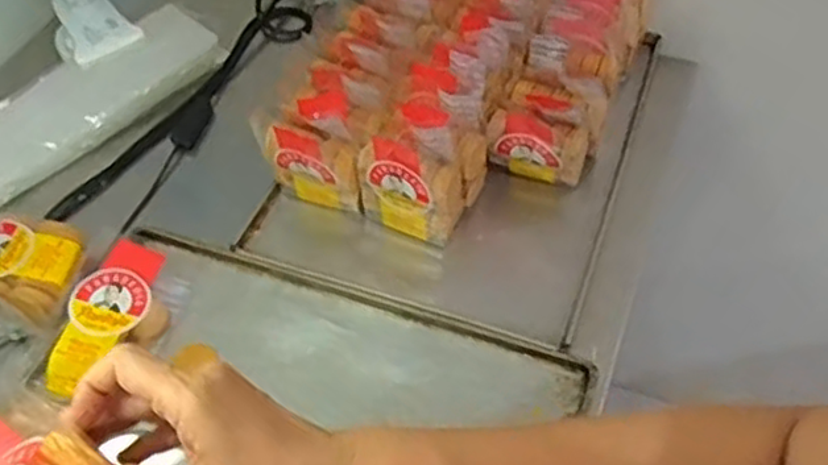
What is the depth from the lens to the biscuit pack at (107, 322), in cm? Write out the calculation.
Edges: (165, 254), (38, 384)
True size parallel to the image plane ≈ 15.2 cm
Apparent size = sqrt((165 - 38)^2 + (384 - 254)^2) = 182 px
Focal length ≈ 820 px
Distance = focal length * true size / apparent size = 820 * 15.2 / 182 = 68.5 cm
